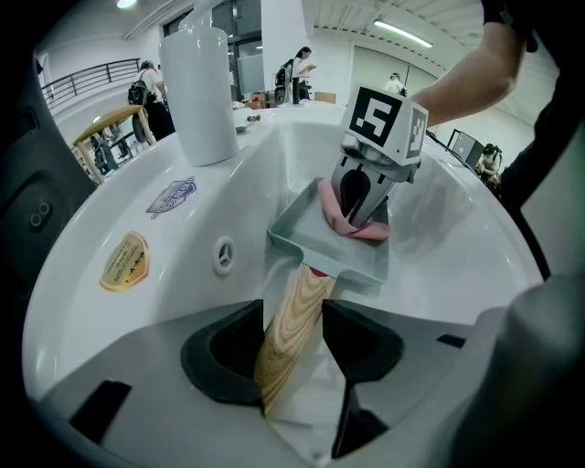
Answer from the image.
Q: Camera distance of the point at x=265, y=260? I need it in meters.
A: 0.170 m.
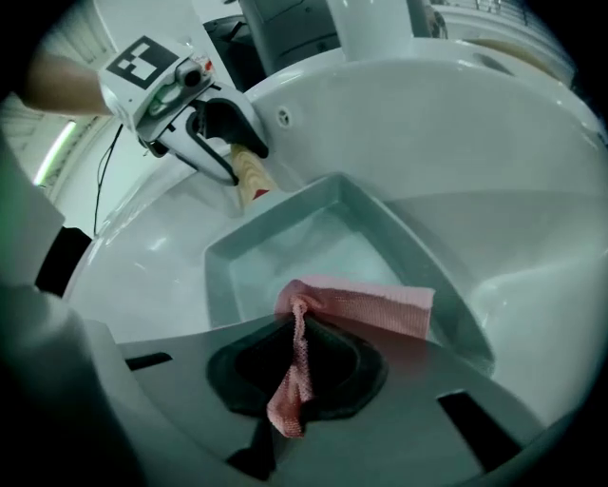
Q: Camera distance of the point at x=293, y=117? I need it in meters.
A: 0.120 m.
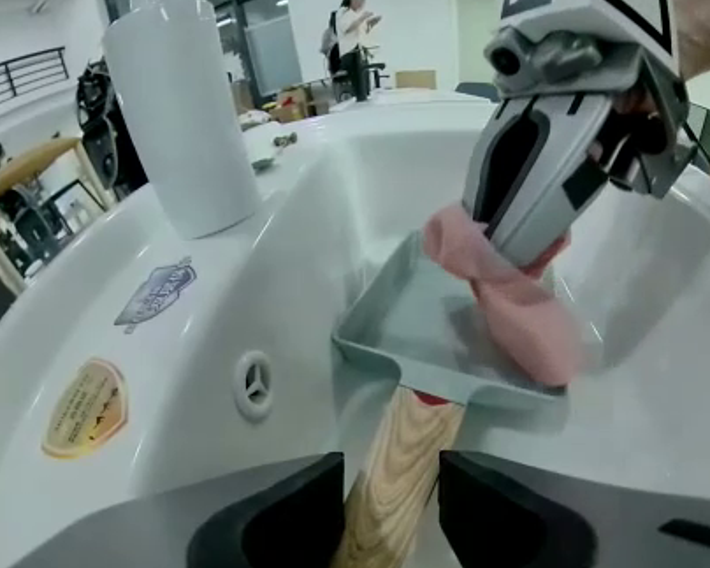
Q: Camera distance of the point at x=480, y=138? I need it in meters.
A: 0.162 m.
